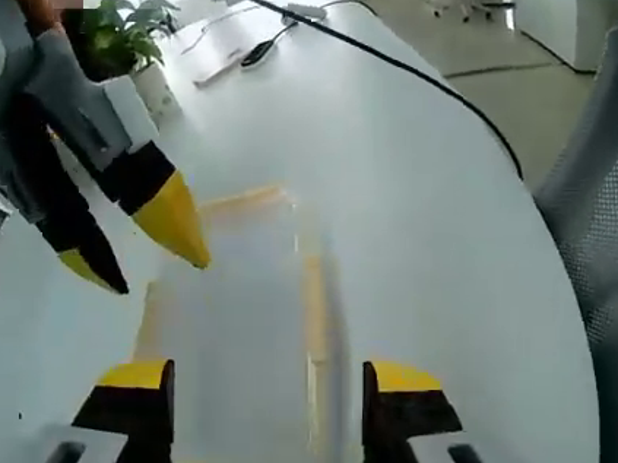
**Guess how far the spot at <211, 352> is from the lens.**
approx. 9.0 in

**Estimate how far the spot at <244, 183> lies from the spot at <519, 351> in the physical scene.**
approx. 12.3 in

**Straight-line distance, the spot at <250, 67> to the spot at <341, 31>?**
approx. 8.3 in

